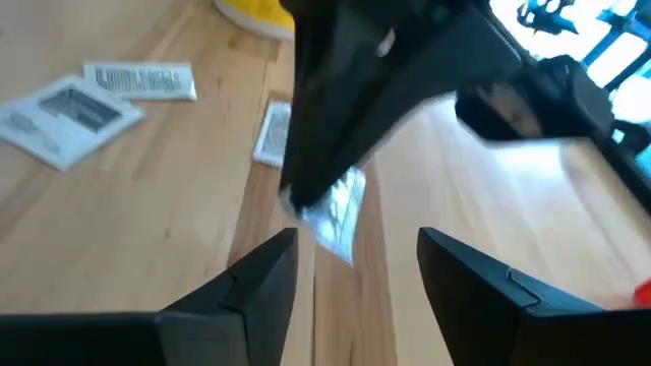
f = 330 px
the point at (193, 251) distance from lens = 157 mm
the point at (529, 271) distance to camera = 229 mm
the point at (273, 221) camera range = 183 mm
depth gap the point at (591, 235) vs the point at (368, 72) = 179 mm
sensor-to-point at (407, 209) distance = 226 mm
